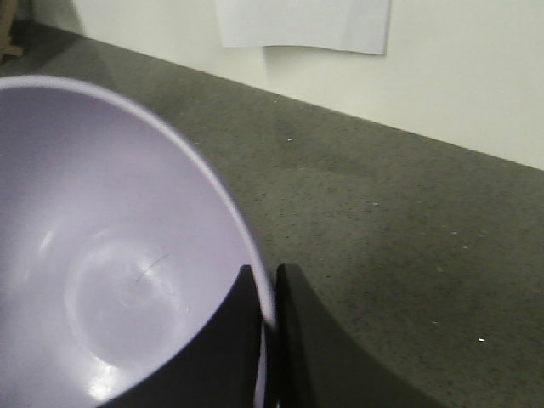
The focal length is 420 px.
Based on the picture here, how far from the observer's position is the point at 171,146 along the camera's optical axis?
135 mm

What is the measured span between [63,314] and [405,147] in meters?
0.503

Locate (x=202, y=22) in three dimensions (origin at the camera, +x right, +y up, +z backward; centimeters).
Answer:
(-10.6, 26.8, -66.7)

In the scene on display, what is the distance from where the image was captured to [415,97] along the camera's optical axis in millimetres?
554

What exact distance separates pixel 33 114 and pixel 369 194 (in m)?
0.451

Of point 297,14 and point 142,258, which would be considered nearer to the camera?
point 142,258

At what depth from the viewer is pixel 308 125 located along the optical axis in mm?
632

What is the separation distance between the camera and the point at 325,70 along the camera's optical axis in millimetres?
601

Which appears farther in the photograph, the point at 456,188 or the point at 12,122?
the point at 456,188

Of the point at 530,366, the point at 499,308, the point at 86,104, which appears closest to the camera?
the point at 86,104

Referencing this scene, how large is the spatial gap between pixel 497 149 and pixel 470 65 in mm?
125

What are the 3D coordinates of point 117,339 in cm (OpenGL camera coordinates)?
(-5.9, -5.7, -16.5)

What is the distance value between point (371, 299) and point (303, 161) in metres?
0.219

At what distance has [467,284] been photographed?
44.5 centimetres

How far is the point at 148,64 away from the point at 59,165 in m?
0.699

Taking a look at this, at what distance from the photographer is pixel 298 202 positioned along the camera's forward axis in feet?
1.769

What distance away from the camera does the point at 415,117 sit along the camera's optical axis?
0.576 m

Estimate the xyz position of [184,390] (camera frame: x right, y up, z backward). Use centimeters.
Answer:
(-1.2, -2.9, -6.2)

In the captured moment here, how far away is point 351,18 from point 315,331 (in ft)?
1.628

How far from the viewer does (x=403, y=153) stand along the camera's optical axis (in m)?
0.574

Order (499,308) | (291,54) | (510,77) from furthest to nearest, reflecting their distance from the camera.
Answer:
(291,54)
(510,77)
(499,308)

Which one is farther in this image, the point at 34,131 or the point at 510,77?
the point at 510,77

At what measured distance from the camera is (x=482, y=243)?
0.474m
